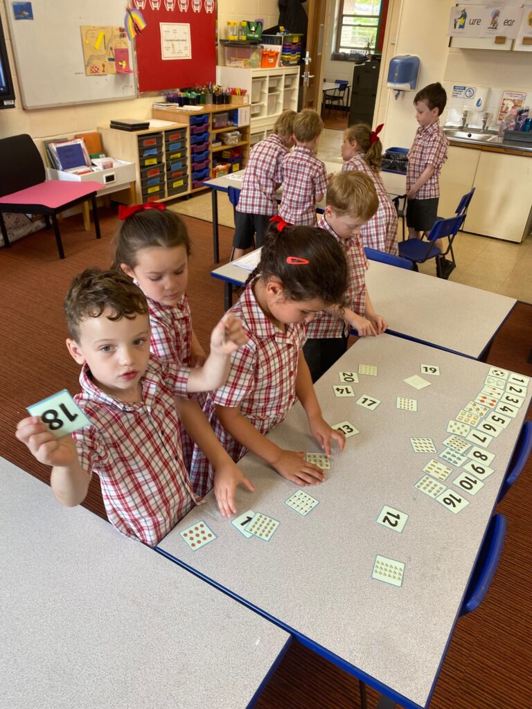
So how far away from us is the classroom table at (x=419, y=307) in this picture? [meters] 2.44 metres
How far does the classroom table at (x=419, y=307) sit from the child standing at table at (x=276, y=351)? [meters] 0.96 metres
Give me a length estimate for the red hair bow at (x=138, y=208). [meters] 0.11 metres
